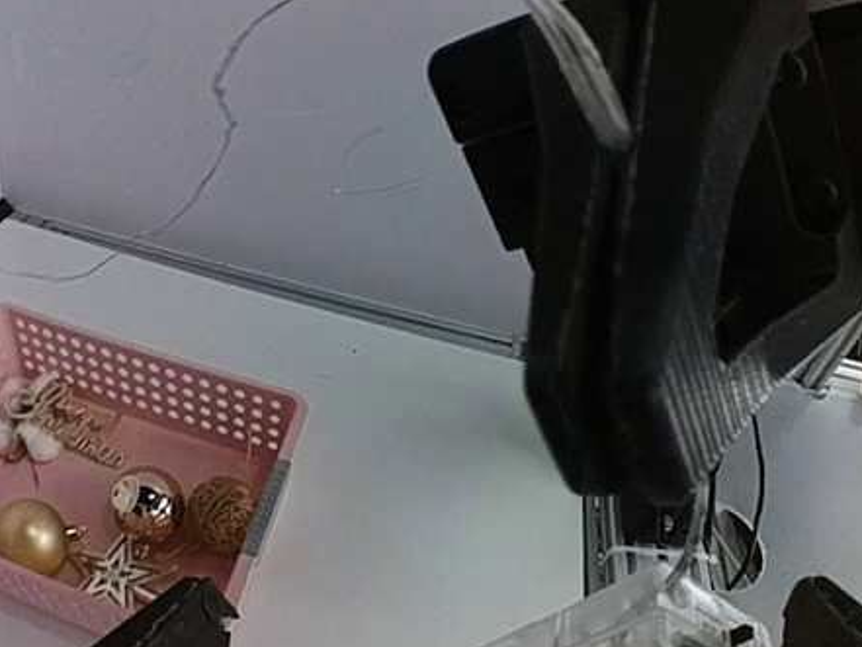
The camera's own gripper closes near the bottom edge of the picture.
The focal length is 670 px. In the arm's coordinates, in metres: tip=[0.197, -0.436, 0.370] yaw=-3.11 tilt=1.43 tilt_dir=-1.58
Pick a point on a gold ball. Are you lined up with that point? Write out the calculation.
Gold ball: at (30, 532)
Where the gripper would land, going straight down: (508, 625)
Error right in the image ~ -0.251 m
Error up in the image ~ 0.146 m
Image right, in the arm's axes = (cos(yaw), sin(yaw)) = (cos(-3.11), sin(-3.11)) = (-1.000, -0.032)
Image up, in the arm's axes = (-sin(yaw), cos(yaw)) = (0.032, -1.000)
Move = error right * image right + error up * image up = -0.251 * (-1.000, -0.032) + 0.146 * (0.032, -1.000) = (0.256, -0.138) m
New position = tip + move = (0.197, -0.436) + (0.256, -0.138) = (0.453, -0.574) m
Distance to move = sqrt(0.256**2 + (-0.138)**2) = 0.291 m
Lined up (within 0.02 m)? 0.291 >= 0.02, so no
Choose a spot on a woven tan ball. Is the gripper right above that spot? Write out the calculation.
Woven tan ball: at (221, 503)
Where the gripper would land, going straight down: (508, 625)
Error right in the image ~ -0.124 m
Error up in the image ~ 0.213 m
Image right, in the arm's axes = (cos(yaw), sin(yaw)) = (cos(-3.11), sin(-3.11)) = (-1.000, -0.032)
Image up, in the arm's axes = (-sin(yaw), cos(yaw)) = (0.032, -1.000)
Move = error right * image right + error up * image up = -0.124 * (-1.000, -0.032) + 0.213 * (0.032, -1.000) = (0.131, -0.209) m
New position = tip + move = (0.197, -0.436) + (0.131, -0.209) = (0.328, -0.645) m
Distance to move = sqrt(0.131**2 + (-0.209)**2) = 0.247 m
Lined up (within 0.02 m)? 0.247 >= 0.02, so no
